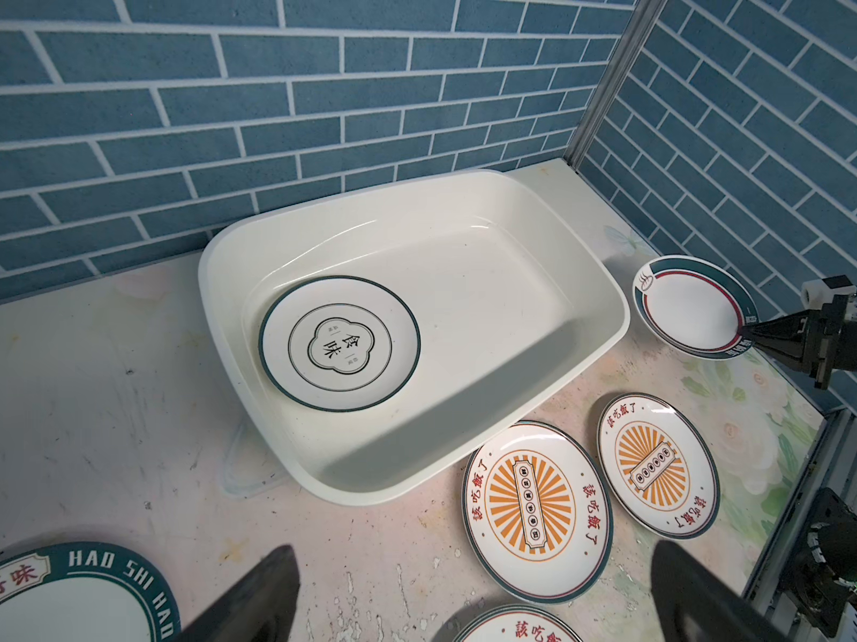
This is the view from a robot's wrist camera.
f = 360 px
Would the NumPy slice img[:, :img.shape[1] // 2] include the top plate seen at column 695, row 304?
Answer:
No.
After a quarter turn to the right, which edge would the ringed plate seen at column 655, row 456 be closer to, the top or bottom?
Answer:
Bottom.
